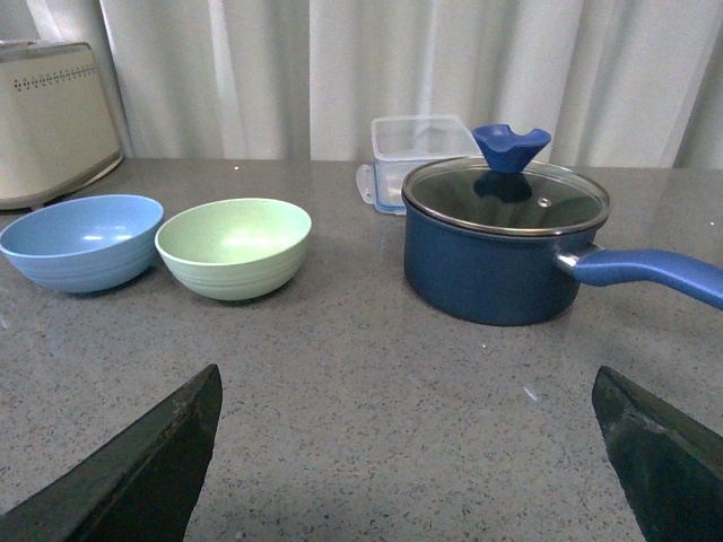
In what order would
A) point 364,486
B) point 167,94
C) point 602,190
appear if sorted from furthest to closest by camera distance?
point 167,94, point 602,190, point 364,486

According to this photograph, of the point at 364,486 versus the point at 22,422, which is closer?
the point at 364,486

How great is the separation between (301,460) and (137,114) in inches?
26.58

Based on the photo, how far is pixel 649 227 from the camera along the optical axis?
0.53m

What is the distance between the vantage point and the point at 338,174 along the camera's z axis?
0.69 metres

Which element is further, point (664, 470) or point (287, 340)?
point (287, 340)

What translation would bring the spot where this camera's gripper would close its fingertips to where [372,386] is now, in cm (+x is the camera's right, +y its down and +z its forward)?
(-0.1, 5.2, 20.5)

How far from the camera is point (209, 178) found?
2.224 feet

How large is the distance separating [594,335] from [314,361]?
22.0cm

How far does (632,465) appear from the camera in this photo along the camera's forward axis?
0.09 meters

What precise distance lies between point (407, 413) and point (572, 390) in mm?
115

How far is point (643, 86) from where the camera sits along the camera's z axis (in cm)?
66.0

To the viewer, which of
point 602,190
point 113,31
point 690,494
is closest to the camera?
point 690,494

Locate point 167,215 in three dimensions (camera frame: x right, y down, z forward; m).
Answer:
(-0.243, -0.077, 0.560)

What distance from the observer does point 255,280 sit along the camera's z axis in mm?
363

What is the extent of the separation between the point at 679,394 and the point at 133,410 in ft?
1.18

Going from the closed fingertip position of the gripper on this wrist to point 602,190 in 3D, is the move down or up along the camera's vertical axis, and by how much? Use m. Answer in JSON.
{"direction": "up", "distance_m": 0.093}

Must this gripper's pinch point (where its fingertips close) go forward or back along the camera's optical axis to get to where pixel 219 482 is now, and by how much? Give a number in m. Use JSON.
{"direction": "forward", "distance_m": 0.143}

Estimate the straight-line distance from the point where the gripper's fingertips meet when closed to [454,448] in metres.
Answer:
0.18

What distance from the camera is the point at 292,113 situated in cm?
73.0

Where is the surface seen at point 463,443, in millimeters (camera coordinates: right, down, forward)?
(60, 99, 265)

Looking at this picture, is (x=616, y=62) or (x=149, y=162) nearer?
(x=616, y=62)

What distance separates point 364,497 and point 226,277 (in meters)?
0.20

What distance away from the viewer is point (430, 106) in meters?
0.70

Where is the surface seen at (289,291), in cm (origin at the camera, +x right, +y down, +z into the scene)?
(-6.5, 1.4, 40.7)

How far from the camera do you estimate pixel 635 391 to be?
89 millimetres

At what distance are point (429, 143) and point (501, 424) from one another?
21.23 inches
